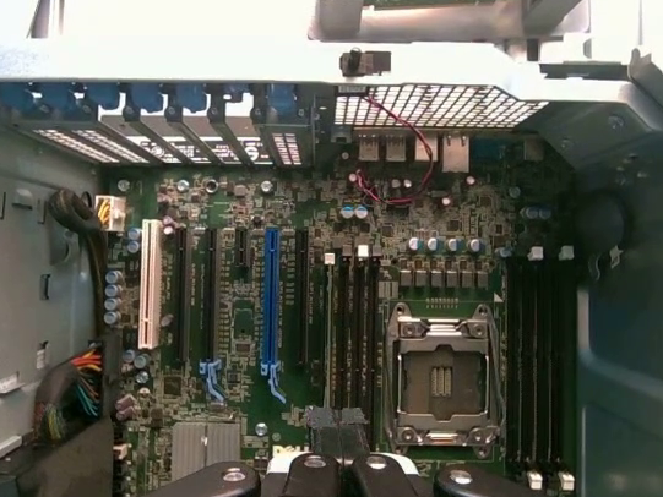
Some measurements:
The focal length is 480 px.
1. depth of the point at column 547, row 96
20.3 centimeters
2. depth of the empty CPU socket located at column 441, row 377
33.1 centimeters
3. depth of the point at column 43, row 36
34.1 centimeters
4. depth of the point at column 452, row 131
30.5 centimeters
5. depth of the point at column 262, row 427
32.8 centimeters
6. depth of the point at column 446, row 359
33.1 centimeters
